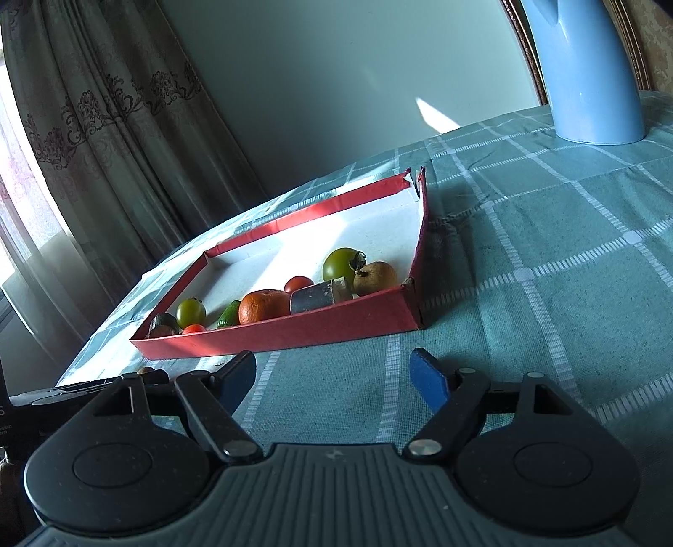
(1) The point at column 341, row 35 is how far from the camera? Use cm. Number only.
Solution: 83.4
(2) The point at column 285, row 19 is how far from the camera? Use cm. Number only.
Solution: 85.3
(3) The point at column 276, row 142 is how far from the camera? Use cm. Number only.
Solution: 122.0
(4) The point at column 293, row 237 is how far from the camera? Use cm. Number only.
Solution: 37.9
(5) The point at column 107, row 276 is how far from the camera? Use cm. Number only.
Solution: 84.1
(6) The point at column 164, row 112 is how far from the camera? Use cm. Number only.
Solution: 103.8
